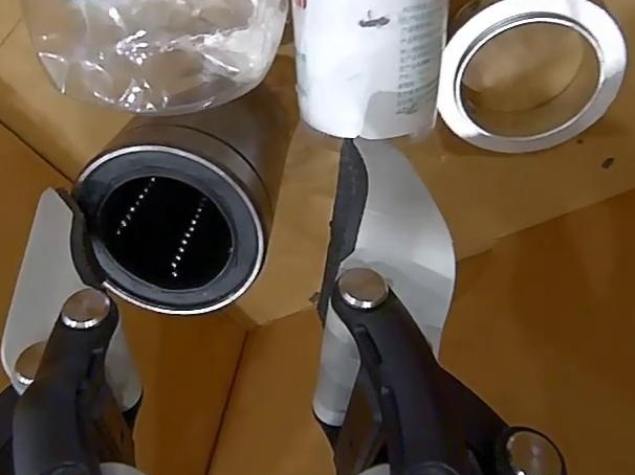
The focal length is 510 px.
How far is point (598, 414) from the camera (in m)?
0.129
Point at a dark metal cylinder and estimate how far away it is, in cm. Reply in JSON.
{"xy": [177, 201], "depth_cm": 13.4}
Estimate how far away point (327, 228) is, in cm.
21.2
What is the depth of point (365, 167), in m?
0.097
